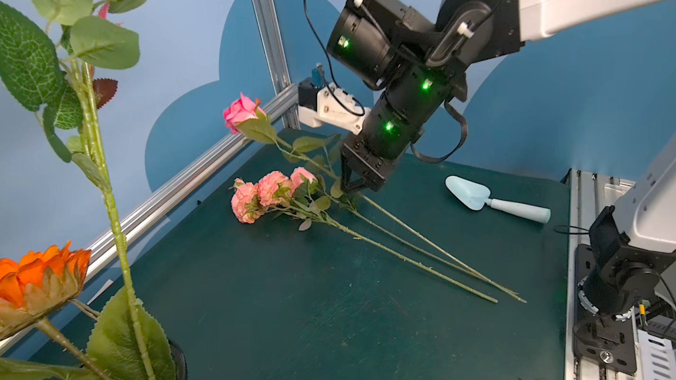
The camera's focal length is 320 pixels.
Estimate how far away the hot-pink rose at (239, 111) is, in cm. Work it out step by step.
Real size ≈ 5.1 cm
Opposite edges: (225, 122), (258, 99)
Apparent size = sqrt((258 - 225)^2 + (122 - 99)^2) = 40 px
Depth = focal length * real size / apparent size = 320 * 5.1 / 40 = 40.8 cm
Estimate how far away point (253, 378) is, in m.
0.430
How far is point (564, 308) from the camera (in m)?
0.475
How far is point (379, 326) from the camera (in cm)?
47.1
